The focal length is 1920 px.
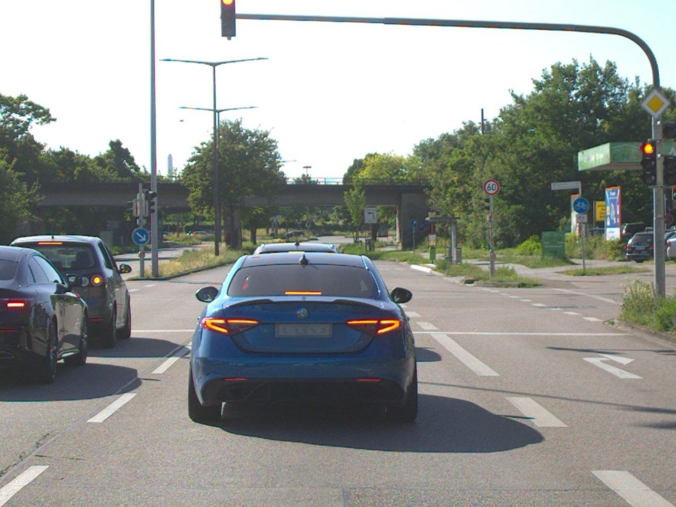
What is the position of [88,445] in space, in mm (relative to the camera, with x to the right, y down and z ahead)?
(-1853, 1417, 14298)

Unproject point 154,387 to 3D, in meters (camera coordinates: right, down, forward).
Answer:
(-1.86, 1.34, 19.41)

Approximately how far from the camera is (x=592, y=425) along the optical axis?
16.2m

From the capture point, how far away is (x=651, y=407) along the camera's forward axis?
1796cm

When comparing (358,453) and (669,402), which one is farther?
(669,402)

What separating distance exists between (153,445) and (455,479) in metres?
2.82

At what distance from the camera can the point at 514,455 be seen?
45.6ft

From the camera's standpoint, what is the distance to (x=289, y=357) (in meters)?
15.2

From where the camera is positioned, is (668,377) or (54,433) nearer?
(54,433)

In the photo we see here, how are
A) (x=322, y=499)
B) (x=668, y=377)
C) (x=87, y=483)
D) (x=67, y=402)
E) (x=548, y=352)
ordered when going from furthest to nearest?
(x=548, y=352) > (x=668, y=377) > (x=67, y=402) > (x=87, y=483) > (x=322, y=499)

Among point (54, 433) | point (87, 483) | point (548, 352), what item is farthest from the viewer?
point (548, 352)

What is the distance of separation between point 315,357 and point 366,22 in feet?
68.0

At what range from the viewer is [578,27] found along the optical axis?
35.4m

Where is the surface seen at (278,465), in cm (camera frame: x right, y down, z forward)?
(-41, 143, 1312)

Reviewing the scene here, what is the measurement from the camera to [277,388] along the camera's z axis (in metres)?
15.2

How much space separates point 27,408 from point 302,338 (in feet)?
10.4

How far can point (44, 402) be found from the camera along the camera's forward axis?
18059 mm

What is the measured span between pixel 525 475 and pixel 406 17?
2342 centimetres

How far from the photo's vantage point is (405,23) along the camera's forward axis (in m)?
35.4

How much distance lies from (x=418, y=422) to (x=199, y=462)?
322 centimetres

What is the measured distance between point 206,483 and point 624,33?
80.6 ft

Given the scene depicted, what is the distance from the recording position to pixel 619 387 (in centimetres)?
2024

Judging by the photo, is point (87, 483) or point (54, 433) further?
point (54, 433)
